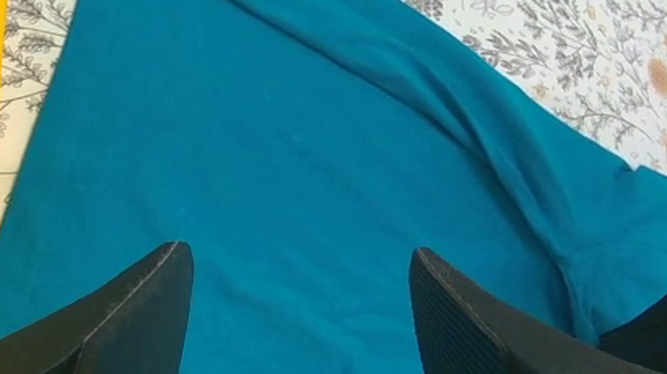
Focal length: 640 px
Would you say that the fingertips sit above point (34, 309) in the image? yes
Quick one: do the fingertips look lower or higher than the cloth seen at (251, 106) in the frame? lower
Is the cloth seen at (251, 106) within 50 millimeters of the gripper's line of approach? no
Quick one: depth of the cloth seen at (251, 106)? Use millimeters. 360
